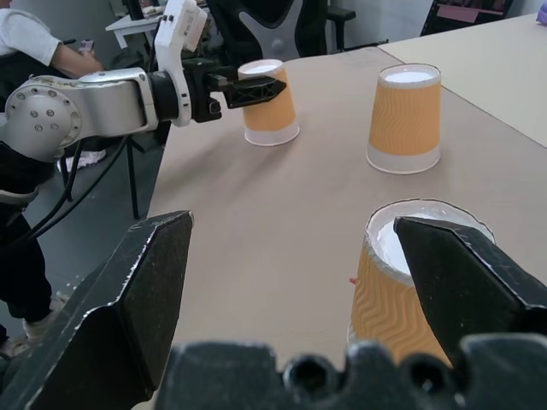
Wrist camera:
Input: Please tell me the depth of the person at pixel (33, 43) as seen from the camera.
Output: Approximately 48.9 inches
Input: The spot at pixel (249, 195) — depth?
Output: Approximately 13.5 inches
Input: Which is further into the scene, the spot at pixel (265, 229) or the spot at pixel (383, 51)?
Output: The spot at pixel (383, 51)
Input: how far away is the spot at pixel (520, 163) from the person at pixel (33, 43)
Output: Approximately 60.6 inches
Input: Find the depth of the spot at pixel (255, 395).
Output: Approximately 1.7 inches
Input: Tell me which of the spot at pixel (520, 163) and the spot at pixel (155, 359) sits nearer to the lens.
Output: The spot at pixel (155, 359)
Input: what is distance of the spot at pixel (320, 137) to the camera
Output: Approximately 16.5 inches
